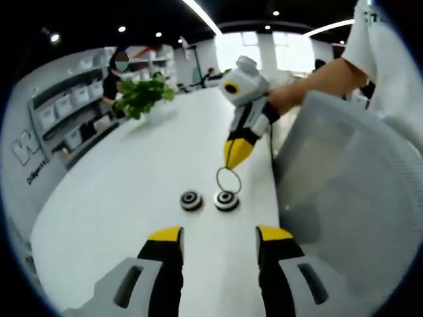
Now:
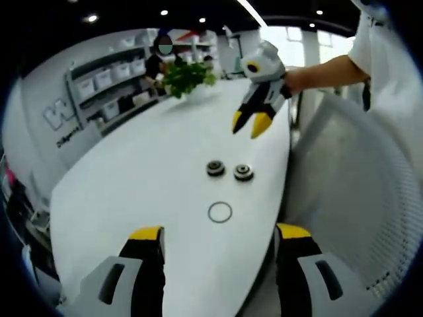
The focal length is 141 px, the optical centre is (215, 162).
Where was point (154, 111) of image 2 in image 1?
[115, 135]
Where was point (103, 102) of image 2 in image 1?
[65, 131]
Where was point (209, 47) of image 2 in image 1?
[165, 61]
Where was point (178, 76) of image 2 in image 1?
[135, 95]
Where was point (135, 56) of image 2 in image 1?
[93, 78]
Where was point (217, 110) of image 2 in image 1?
[180, 127]
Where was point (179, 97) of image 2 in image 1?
[138, 118]
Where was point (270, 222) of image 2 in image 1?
hidden
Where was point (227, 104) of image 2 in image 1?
[190, 118]
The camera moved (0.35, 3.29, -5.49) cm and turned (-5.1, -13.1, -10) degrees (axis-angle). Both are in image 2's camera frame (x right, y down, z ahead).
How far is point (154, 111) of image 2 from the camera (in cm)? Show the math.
Match in image 1: (115, 135)
Lens distortion: too large to triangulate
Depth ~ 101.1 cm
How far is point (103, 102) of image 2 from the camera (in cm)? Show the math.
Match in image 1: (65, 131)
Lens distortion: too large to triangulate
Depth ~ 172.5 cm
